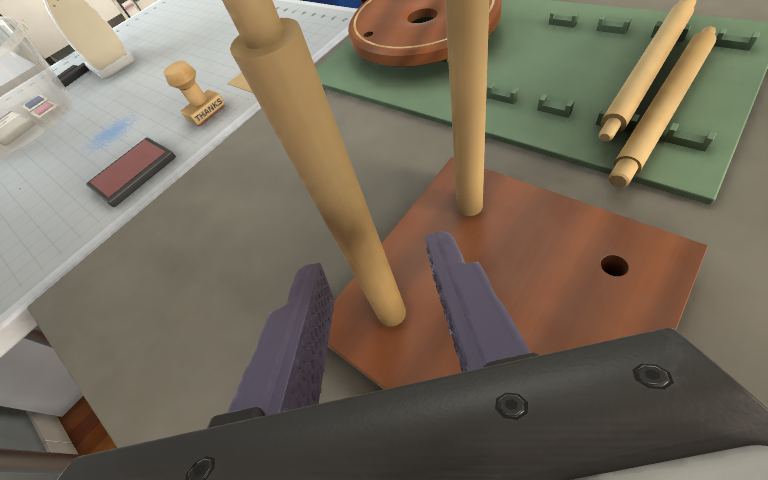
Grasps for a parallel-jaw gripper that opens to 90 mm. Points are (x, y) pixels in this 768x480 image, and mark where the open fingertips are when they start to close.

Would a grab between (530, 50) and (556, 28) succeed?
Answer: No

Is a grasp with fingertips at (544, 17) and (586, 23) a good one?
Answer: Yes

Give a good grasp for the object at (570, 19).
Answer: [[555, 33], [572, 11]]

